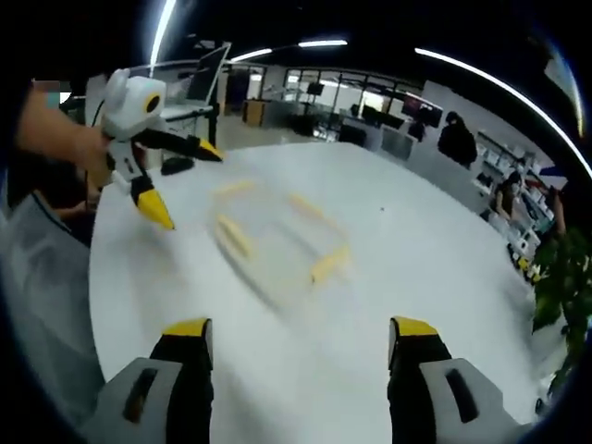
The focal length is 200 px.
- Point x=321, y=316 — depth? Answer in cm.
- about 21.2 cm
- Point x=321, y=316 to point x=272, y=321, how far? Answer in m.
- about 0.057 m
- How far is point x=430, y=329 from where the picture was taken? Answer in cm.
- about 7.6 cm
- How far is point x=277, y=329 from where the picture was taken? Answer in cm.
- about 19.1 cm
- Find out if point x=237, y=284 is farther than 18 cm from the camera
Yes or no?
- yes
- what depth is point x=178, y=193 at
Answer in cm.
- about 36.1 cm
